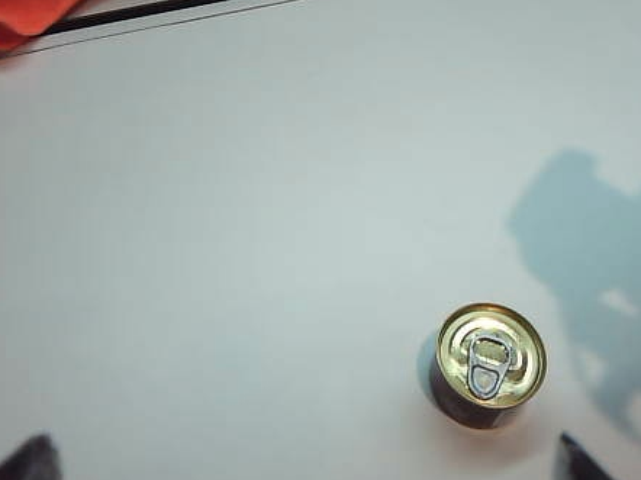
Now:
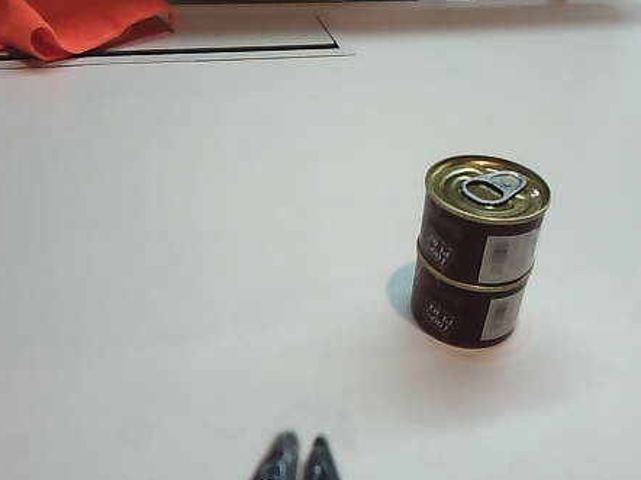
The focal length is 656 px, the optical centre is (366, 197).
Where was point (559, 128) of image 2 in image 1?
[565, 94]
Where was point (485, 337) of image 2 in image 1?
[495, 424]
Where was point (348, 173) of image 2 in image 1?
[352, 195]
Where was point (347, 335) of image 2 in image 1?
[370, 425]
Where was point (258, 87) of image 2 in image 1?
[244, 64]
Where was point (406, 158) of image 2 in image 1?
[409, 164]
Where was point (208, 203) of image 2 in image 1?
[219, 260]
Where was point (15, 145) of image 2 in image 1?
[9, 195]
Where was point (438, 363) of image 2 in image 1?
[454, 449]
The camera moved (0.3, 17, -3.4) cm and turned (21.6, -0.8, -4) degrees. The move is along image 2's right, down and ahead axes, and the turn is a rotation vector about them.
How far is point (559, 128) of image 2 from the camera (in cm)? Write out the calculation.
In image 1: (565, 94)
Lens distortion: small
Corrected for the turn = (565, 94) rotated by (-21.6, 0.8, 4) degrees = (577, 359)
Parallax in y = 359 - 128 = 231 px
Pixels from centre = 359 - 197 = 162 px
Depth = (focal length * move down - pixels from centre * move ahead) / parallax = (656 * 17 - 162 * (-3.4)) / 231 = (11152 - (-550.8)) / 231 = 11702.8 / 231 = 50.7 cm
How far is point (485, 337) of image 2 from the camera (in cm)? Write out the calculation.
In image 1: (495, 424)
Lens distortion: small
Corrected for the turn = (495, 424) rotated by (-21.6, 0.8, 4) degrees = (508, 775)
Parallax in y = 775 - 337 = 438 px
Pixels from centre = 775 - 197 = 578 px
Depth = (focal length * move down - pixels from centre * move ahead) / parallax = (656 * 17 - 578 * (-3.4)) / 438 = (11152 - (-1965.2)) / 438 = 13117.2 / 438 = 29.9 cm
